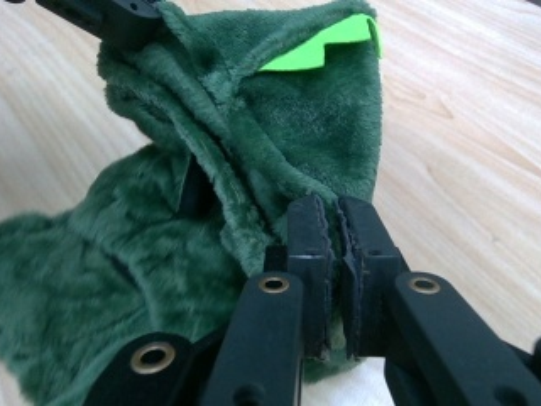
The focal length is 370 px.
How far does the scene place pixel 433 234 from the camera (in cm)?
19.7

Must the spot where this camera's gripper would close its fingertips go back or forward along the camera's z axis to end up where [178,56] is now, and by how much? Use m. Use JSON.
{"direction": "forward", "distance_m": 0.025}

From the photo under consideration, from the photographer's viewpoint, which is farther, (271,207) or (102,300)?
(102,300)

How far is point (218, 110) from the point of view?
0.124m

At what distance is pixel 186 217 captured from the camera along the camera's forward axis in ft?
0.580

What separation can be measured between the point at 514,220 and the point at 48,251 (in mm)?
249

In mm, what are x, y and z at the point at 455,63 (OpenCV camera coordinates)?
(147, -111, 279)

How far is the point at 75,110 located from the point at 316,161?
220 millimetres

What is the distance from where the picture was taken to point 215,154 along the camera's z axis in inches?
5.04

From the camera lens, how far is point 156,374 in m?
0.055

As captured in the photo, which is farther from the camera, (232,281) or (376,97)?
(232,281)

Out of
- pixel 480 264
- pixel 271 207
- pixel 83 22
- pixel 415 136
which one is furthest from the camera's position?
pixel 415 136

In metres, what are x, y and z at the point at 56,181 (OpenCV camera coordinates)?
(-0.129, -0.013, 0.231)

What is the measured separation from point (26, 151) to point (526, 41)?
1.278 feet

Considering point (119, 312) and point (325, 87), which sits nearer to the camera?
point (325, 87)

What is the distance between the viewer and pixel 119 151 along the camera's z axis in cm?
24.2

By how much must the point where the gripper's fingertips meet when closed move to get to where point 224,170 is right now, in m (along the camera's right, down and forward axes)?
(-0.032, -0.017, 0.014)

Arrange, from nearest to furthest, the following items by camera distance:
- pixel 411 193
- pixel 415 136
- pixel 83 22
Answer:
pixel 83 22
pixel 411 193
pixel 415 136

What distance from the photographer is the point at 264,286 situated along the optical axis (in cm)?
6.9

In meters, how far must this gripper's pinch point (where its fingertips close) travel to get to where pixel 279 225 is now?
0.014

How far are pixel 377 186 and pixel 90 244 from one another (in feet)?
0.521

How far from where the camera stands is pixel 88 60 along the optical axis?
298 millimetres

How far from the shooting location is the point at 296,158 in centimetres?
11.5

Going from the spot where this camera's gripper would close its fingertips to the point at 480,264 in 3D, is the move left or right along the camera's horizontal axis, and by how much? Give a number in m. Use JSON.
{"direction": "right", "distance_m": 0.094}

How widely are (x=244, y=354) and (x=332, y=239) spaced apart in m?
0.048

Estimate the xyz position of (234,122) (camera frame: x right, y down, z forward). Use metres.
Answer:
(-0.011, -0.026, 0.119)

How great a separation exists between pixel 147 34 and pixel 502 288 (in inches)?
7.81
